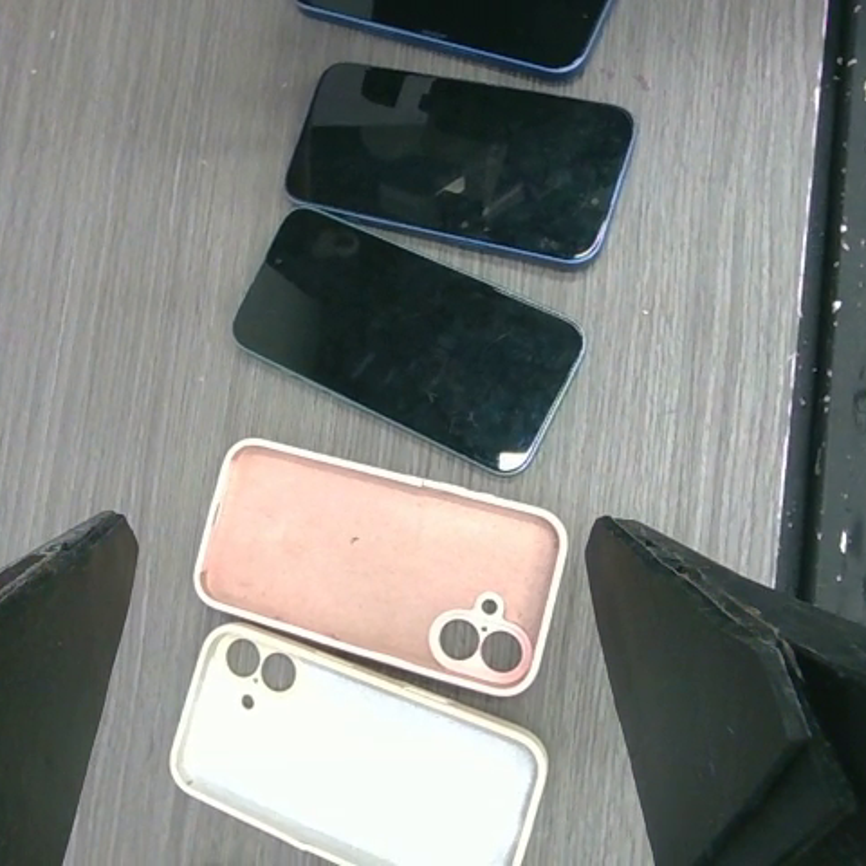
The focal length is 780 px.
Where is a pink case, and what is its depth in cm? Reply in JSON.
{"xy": [385, 563], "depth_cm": 32.8}
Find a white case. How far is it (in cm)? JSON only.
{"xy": [385, 776], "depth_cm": 31.7}
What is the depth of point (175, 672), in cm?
34.9
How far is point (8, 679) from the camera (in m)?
0.10
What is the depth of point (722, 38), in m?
0.32
